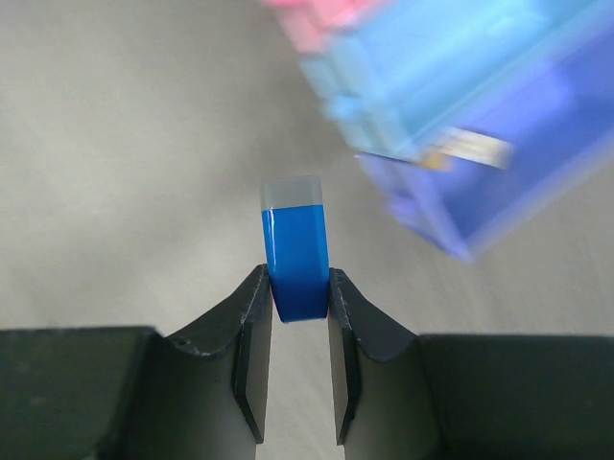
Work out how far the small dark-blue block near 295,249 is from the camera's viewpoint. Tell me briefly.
Roughly 12.5 cm.

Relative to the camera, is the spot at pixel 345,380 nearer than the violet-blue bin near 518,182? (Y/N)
Y.

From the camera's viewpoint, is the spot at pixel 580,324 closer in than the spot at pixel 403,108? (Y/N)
N.

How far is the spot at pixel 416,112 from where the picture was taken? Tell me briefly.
The camera is 27.4 cm from the spot at pixel 416,112.

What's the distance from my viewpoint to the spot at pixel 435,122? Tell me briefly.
The spot at pixel 435,122 sits about 21.6 cm away.

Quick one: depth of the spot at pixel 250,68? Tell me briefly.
Close to 25.1 cm.

